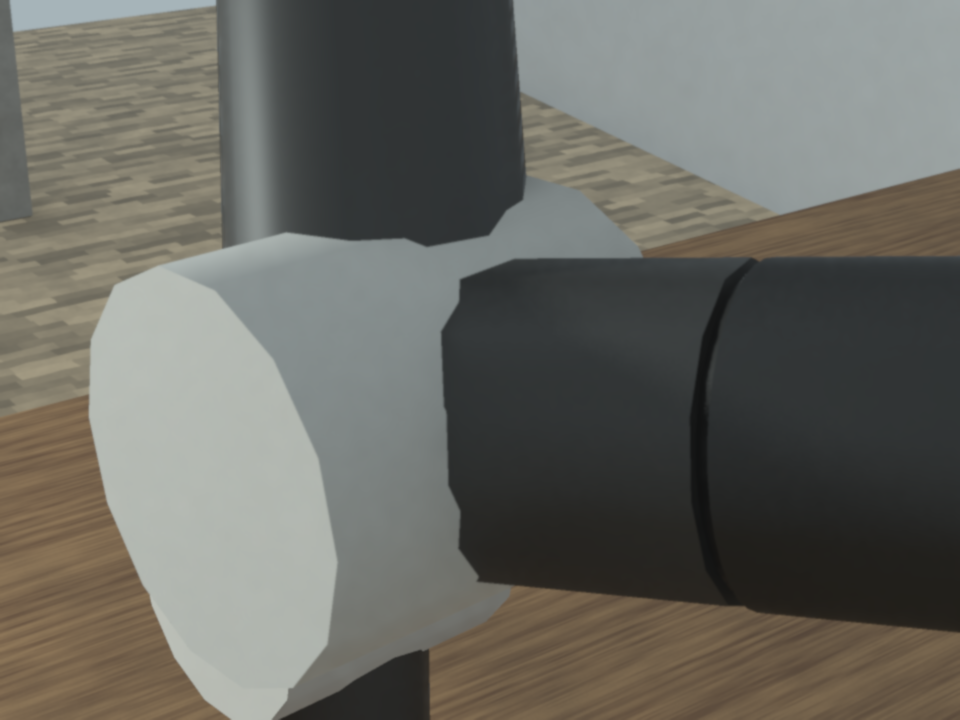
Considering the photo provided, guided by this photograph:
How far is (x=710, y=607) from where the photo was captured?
0.740 m

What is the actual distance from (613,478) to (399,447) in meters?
0.034

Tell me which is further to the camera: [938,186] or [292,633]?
[938,186]

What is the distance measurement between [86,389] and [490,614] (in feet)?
7.454

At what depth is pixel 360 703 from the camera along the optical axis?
48.6cm

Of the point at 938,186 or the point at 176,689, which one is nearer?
the point at 176,689

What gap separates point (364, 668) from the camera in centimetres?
47.6

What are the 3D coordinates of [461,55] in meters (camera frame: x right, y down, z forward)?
(-0.003, -0.055, 0.306)

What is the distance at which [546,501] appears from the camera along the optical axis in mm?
267

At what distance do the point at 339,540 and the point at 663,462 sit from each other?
0.167 feet

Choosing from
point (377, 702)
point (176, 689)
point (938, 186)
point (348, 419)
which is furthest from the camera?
point (938, 186)

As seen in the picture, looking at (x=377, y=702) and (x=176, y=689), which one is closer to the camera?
(x=377, y=702)

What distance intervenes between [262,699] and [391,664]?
0.041 metres

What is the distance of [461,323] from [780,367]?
0.056m

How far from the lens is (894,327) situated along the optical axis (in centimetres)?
24.5

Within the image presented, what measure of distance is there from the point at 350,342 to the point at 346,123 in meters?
0.047

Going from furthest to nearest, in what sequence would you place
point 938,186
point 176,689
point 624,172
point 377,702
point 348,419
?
point 624,172, point 938,186, point 176,689, point 377,702, point 348,419

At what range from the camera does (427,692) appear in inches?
20.22

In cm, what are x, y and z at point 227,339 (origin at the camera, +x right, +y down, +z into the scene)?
(-4.0, -0.3, 26.9)

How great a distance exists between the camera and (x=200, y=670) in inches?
19.26

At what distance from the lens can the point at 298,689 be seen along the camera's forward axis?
0.456 meters

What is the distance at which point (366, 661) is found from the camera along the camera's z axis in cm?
47.1

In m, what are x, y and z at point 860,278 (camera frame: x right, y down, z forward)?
(0.057, -0.012, 0.255)
